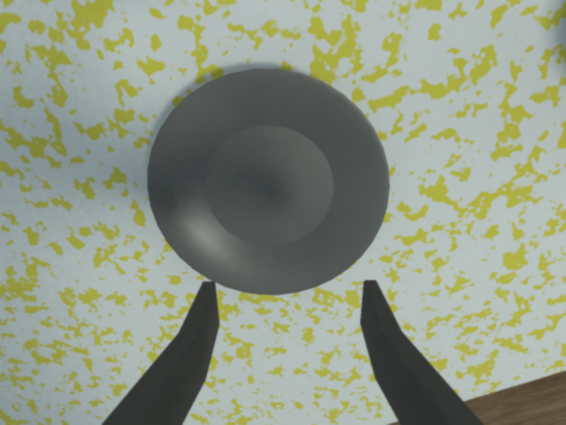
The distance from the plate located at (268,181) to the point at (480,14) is 6.0 inches.
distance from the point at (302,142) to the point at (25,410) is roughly 14.2 inches
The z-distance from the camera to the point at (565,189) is 9.6 inches.
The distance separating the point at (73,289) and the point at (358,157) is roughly 9.3 inches.
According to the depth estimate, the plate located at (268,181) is 9.5 inches from the camera.
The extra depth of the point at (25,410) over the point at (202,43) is 5.3 inches.
